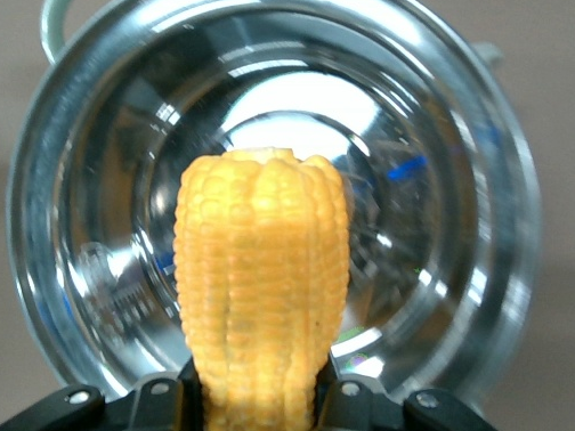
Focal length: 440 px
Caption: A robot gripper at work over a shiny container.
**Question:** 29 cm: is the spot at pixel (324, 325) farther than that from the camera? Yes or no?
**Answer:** no

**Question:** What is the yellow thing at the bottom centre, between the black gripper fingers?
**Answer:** An ear of corn

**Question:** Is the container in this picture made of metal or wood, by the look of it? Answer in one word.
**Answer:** Metal

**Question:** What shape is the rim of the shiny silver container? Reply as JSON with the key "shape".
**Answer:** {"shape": "round"}

